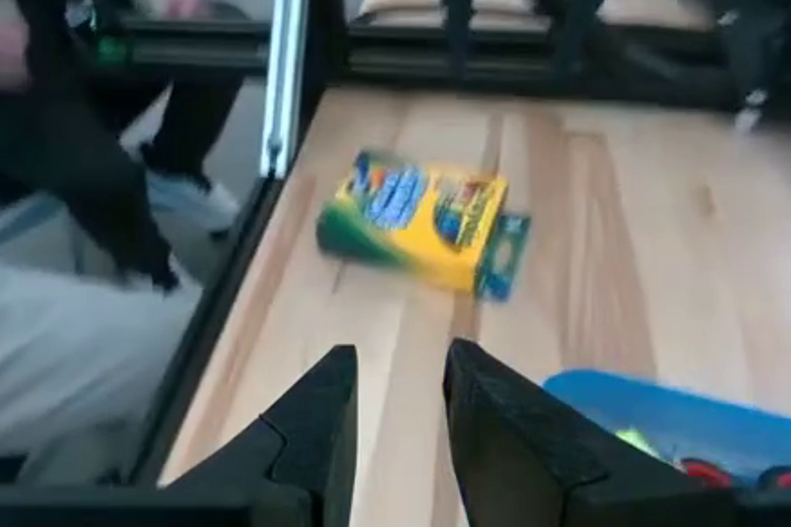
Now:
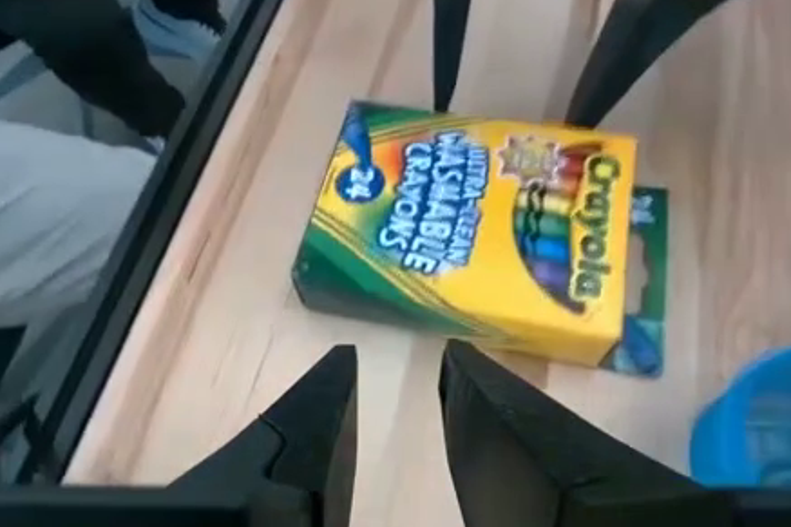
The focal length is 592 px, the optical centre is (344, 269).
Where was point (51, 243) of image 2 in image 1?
[66, 374]
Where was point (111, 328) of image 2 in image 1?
[168, 420]
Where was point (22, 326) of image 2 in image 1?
[23, 457]
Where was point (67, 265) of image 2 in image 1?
[78, 393]
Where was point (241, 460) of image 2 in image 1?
on the gripper
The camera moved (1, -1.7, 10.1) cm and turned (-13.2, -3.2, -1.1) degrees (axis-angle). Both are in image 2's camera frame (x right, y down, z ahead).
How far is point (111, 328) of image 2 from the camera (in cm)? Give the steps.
Same point in image 1: (168, 420)
Lens distortion: small
With the camera's turn undone = (168, 420) rotated by (13.2, 3.2, 1.1) degrees = (207, 276)
Shift in x = 207 - 111 = 96 px
Pixels from centre = 207 - 344 = -137 px
Depth = (focal length * move right - pixels from centre * move ahead) / shift = (592 * 1 - (-137) * 10.1) / 96 = (592 - (-1383.7)) / 96 = 1975.7 / 96 = 20.6 cm
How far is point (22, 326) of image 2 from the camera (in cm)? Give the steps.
Same point in image 1: (23, 457)
Lens distortion: small
With the camera's turn undone = (23, 457) rotated by (13.2, 3.2, 1.1) degrees = (75, 306)
Shift in x = 75 - 22 = 53 px
Pixels from centre = 75 - 344 = -269 px
Depth = (focal length * move right - pixels from centre * move ahead) / shift = (592 * 1 - (-269) * 10.1) / 53 = (592 - (-2716.9)) / 53 = 3308.9 / 53 = 62.4 cm
